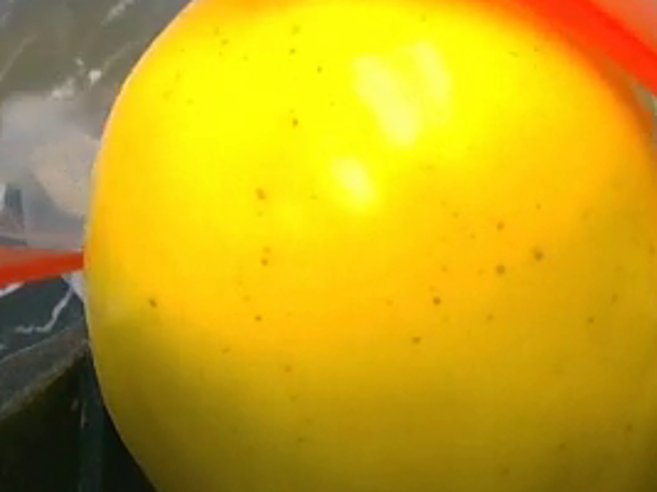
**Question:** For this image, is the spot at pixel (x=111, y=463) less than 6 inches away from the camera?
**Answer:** Yep.

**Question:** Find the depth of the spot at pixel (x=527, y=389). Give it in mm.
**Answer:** 91 millimetres.

